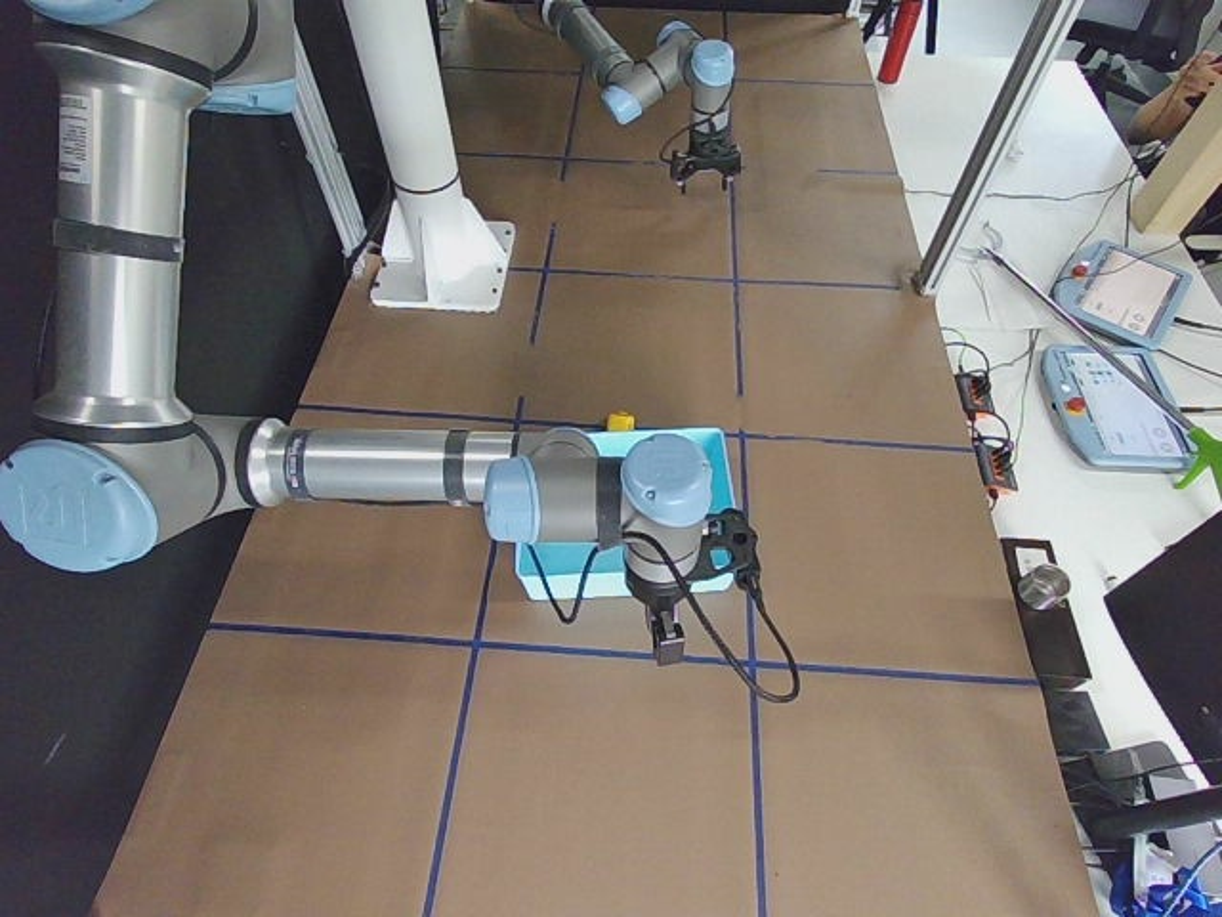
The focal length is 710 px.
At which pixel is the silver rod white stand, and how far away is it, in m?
(1200, 447), 1.276 m
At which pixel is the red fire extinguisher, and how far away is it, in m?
(898, 42), 2.034 m
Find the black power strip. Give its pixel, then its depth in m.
(993, 453), 1.293 m
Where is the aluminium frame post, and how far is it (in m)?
(1047, 29), 1.021 m
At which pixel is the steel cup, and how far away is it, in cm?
(1043, 587), 108.3 cm
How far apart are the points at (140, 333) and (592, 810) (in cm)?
73.8
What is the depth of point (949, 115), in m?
2.016
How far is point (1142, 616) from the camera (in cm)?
95.4
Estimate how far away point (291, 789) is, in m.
0.914
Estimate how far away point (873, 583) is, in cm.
108.1
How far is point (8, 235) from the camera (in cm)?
72.4
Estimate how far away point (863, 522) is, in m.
1.143
